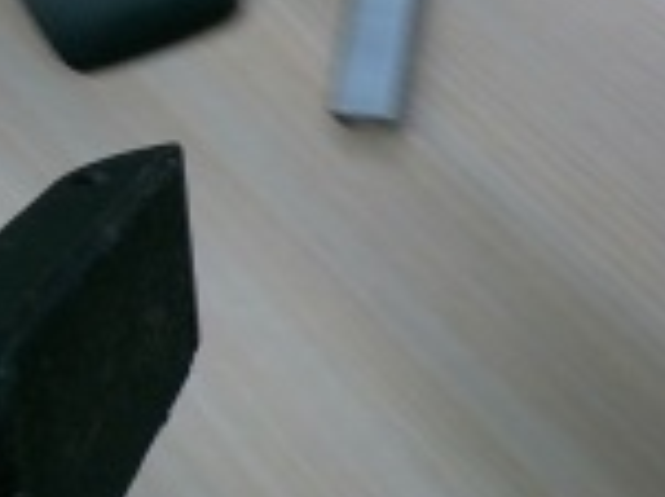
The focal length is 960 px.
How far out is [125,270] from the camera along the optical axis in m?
0.08

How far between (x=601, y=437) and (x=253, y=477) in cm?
6.2

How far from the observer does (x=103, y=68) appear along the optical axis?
20.5 centimetres

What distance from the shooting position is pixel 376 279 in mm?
181

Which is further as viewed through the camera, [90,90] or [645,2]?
[90,90]

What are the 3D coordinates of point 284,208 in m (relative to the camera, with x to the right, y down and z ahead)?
(-0.009, -0.008, 0.188)

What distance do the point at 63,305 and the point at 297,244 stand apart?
11.3cm

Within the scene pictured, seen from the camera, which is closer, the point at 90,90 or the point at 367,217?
the point at 367,217

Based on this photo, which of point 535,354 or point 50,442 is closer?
point 50,442

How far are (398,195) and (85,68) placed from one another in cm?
7.2

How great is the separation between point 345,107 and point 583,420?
0.07 metres

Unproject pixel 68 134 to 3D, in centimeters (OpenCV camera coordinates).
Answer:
(-5.3, -2.4, 20.4)

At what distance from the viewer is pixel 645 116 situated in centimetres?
17.2

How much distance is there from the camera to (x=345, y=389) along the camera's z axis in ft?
0.59

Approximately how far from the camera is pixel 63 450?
0.08m

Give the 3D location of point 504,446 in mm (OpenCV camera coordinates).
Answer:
(30, 34, 169)

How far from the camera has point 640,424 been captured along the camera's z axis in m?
0.16

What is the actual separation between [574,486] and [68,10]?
0.435 feet

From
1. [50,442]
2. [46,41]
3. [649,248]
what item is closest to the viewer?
[50,442]

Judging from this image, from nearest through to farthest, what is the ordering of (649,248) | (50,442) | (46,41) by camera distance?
(50,442) → (649,248) → (46,41)

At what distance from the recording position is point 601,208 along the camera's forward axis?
0.17 m

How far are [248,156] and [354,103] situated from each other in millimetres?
27

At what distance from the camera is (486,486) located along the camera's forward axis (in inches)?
6.63
